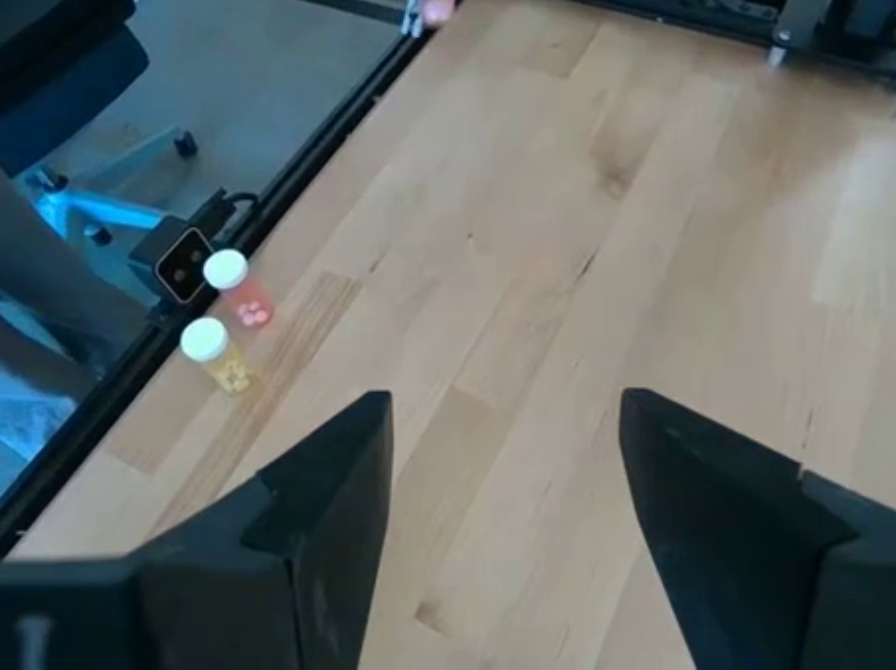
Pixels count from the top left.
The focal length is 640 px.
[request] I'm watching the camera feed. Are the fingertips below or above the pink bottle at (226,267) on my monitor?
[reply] The fingertips appear below the pink bottle at (226,267) in the picture.
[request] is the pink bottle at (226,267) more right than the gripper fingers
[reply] No
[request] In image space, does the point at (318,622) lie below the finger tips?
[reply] Yes.
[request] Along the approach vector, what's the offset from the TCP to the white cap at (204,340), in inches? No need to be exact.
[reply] About 10 inches.
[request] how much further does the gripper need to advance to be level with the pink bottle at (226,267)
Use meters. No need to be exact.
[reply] Still 0.30 meters.
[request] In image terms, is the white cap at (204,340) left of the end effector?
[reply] Yes
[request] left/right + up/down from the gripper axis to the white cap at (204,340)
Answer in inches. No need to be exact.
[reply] Move the gripper 6 inches left and 4 inches down.
